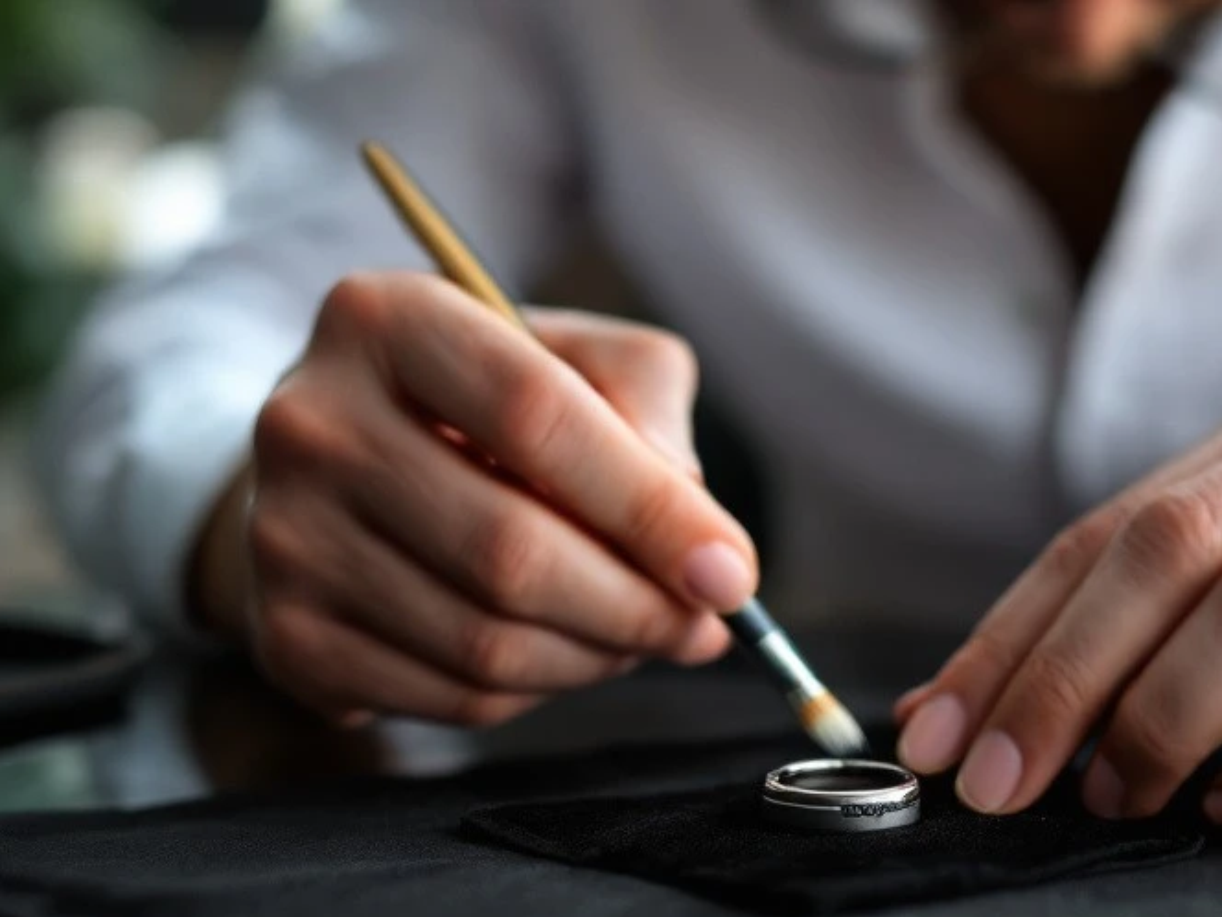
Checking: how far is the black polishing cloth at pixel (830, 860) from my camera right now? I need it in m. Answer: I'd say 0.38 meters.
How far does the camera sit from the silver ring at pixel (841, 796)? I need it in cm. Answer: Approximately 40 centimeters.
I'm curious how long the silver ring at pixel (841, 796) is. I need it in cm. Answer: About 2 centimeters.
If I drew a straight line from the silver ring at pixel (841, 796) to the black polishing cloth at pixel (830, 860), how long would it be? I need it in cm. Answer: Just about 2 centimeters.
